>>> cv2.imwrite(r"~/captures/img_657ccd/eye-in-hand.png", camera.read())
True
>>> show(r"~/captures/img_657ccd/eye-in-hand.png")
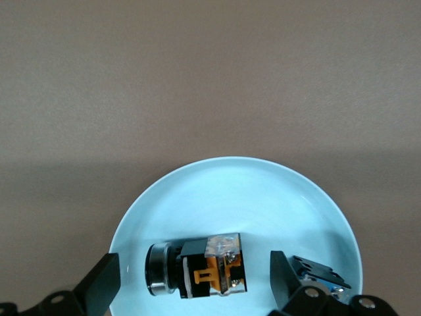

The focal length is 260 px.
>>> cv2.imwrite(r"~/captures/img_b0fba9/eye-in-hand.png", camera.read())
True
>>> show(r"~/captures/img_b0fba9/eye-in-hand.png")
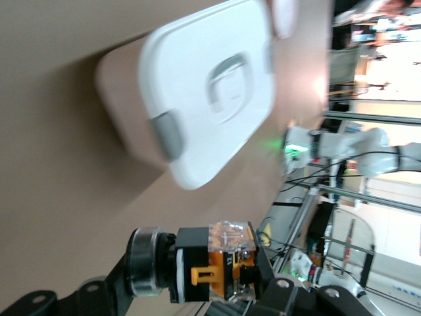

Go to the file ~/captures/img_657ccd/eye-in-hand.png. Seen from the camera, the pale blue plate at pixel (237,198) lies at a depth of 20 cm.
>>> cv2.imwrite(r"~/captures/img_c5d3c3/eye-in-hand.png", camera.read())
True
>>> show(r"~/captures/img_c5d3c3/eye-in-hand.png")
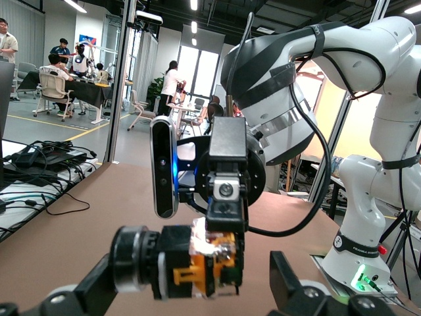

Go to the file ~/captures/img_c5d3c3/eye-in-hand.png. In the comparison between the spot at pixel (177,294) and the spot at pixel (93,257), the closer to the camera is the spot at pixel (177,294).
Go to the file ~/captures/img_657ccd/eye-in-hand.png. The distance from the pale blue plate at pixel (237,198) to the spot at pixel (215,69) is 10 cm.
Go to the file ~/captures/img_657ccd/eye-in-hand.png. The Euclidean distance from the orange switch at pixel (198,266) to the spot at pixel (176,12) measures 18 cm.
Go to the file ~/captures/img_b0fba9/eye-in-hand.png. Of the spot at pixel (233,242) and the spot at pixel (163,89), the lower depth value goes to the spot at pixel (233,242).
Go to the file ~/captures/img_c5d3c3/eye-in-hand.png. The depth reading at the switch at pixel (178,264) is 14 cm.
